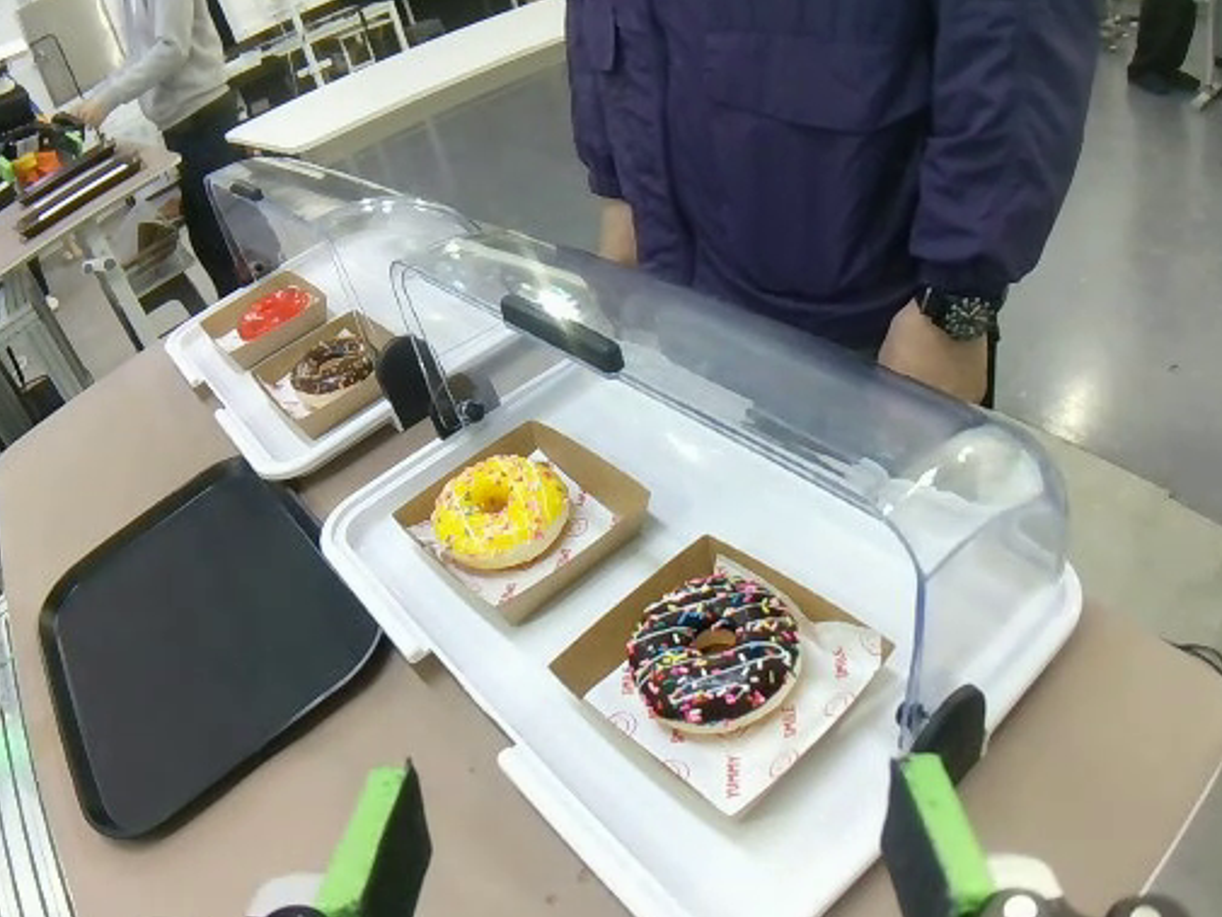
I'm trying to tell which is farther from the camera, the small brown cardboard holder @ (x=514, y=593) or the crumb-topped donut @ (x=712, y=649).
small brown cardboard holder
Can you estimate how wide the crumb-topped donut @ (x=712, y=649) actually is in centimetres?
9.1
closer one? the white display tray @ (x=724, y=889) / the black tray @ (x=202, y=635)
white display tray
